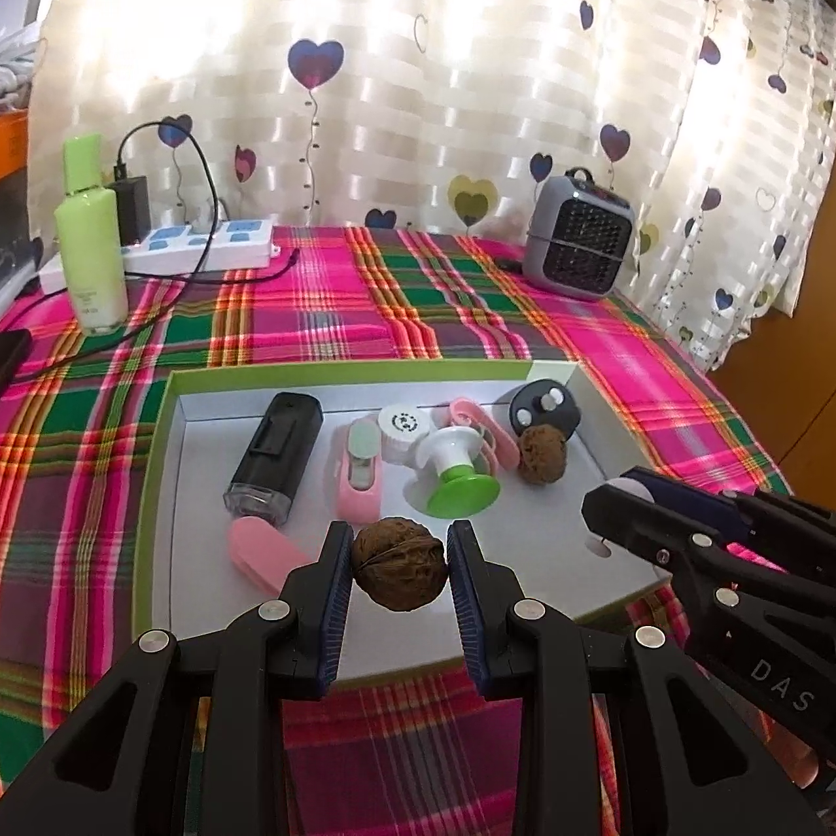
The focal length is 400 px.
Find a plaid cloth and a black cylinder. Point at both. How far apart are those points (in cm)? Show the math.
Plaid cloth: pixel (367, 299), depth ~ 31.9 cm
Black cylinder: pixel (275, 457), depth ~ 16.6 cm
Offset in the image plane ~ 12.2 cm
Depth offset = 31.9 - 16.6 = 15.3 cm
Straight-line distance = sqrt(offset in the image plane**2 + depth offset**2) = sqrt(12.2**2 + 15.3**2) = 19.6 cm
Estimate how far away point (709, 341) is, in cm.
71.7
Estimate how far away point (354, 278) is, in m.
0.343
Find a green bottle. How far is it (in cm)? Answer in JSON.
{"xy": [89, 237], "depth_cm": 18.7}
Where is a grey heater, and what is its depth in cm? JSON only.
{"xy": [583, 237], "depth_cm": 35.0}
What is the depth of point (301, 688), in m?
0.065
